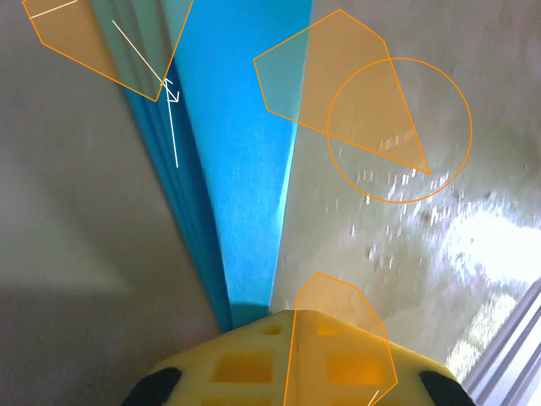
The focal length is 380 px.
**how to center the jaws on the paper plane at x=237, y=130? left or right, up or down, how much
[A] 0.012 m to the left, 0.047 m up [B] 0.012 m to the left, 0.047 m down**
[A] 0.012 m to the left, 0.047 m up

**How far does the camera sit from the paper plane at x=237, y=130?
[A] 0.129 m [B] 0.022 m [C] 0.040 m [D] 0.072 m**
[D] 0.072 m

